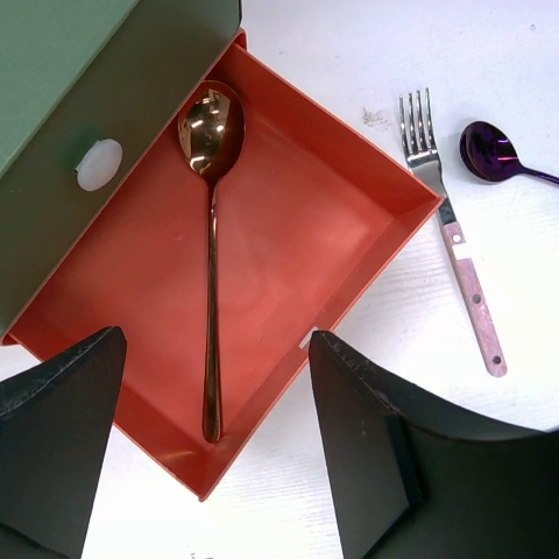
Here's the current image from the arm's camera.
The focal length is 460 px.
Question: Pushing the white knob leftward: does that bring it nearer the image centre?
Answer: no

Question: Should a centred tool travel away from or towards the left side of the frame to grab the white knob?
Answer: towards

